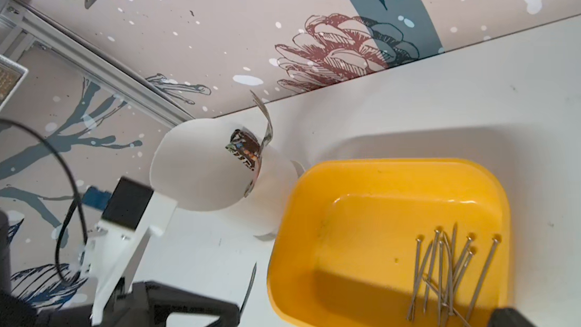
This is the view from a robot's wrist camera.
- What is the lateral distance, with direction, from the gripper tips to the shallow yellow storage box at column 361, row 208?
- It's 5.5 cm to the right.
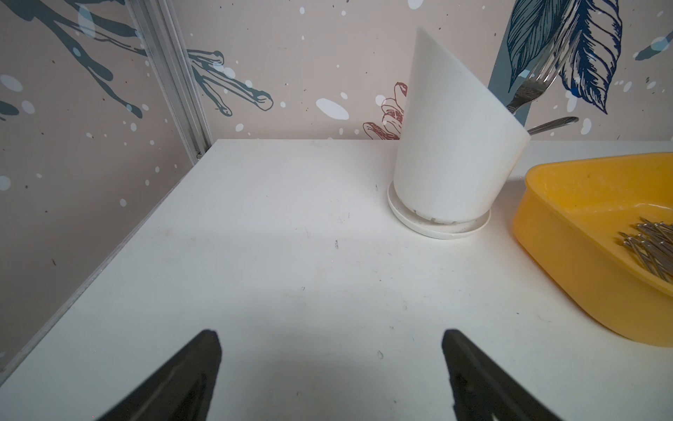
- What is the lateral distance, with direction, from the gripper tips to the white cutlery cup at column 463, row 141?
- It's 10.5 cm to the right.
